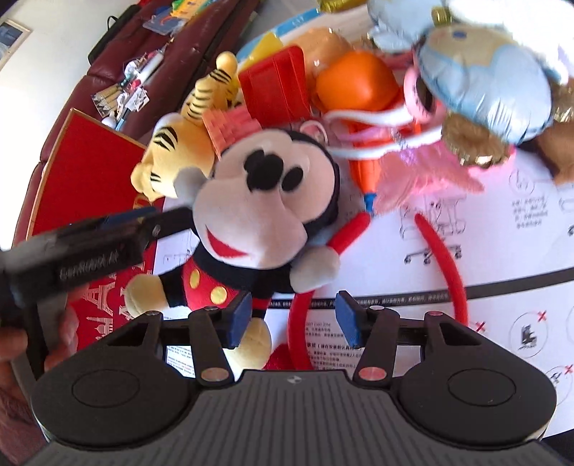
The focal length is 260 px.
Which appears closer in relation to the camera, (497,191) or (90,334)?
(497,191)

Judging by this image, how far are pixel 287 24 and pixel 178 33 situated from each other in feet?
5.083

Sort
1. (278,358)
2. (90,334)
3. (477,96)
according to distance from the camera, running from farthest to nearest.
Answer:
(90,334), (278,358), (477,96)

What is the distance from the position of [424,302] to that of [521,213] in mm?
97

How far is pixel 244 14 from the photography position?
1.480 metres

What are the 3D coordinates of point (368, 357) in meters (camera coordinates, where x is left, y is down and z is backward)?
(-0.020, 0.033, -0.064)

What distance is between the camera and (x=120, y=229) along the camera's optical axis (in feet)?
0.418

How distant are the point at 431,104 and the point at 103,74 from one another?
207.8 centimetres

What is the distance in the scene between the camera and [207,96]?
0.913 feet

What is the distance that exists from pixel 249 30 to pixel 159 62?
0.845 m

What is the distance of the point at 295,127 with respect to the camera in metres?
0.267

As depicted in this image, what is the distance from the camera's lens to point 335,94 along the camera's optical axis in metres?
0.199

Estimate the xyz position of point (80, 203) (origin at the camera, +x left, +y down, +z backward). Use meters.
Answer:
(0.296, -0.040, -0.285)

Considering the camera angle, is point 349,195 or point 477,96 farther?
point 349,195

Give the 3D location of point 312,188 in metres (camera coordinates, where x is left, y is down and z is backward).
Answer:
(-0.011, -0.026, -0.158)

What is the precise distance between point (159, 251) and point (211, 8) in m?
1.869

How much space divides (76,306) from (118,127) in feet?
4.286

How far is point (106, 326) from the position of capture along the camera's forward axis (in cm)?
29.5

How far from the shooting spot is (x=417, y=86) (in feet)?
0.460

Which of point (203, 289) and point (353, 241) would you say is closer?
point (203, 289)

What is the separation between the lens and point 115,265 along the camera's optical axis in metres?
0.121

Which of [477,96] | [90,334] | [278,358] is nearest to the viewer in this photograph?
[477,96]

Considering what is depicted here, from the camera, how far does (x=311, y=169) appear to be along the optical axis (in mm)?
160
